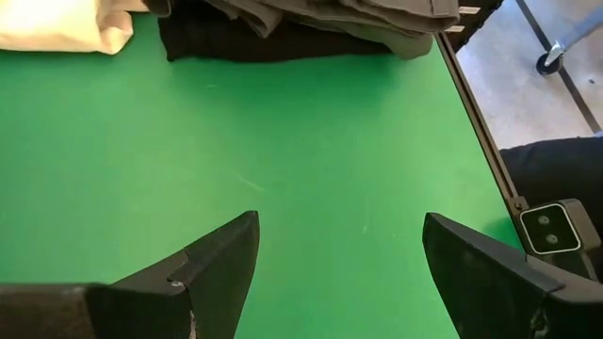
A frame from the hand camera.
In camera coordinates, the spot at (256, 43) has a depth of 31.8 cm.
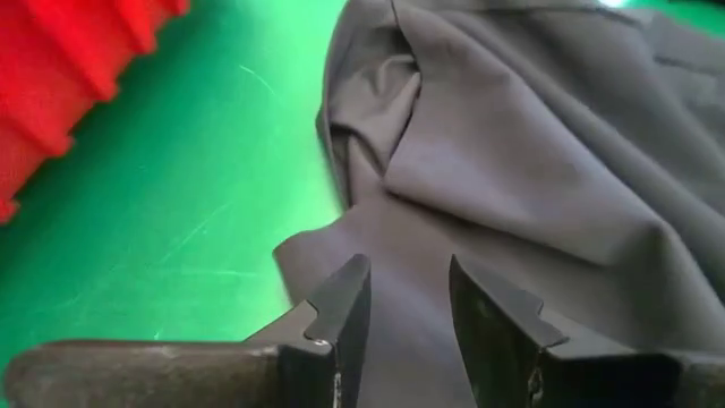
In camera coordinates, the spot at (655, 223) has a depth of 15.0 cm.
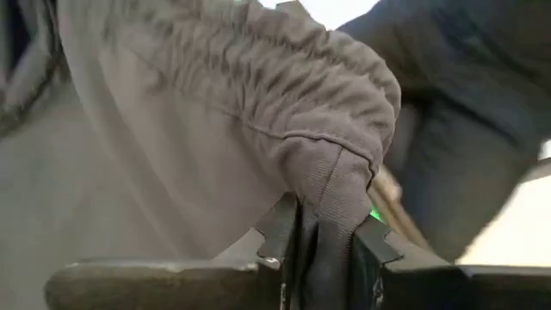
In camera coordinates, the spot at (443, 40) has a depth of 57.7 cm.
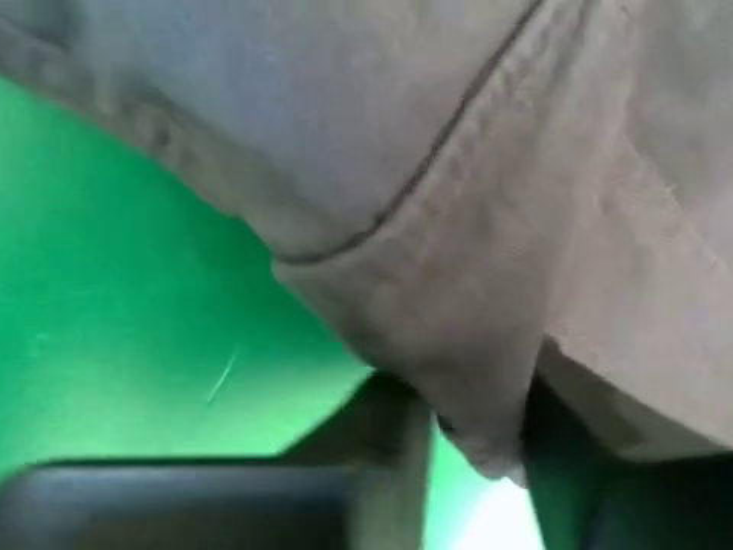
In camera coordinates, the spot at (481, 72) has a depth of 8.6 cm.
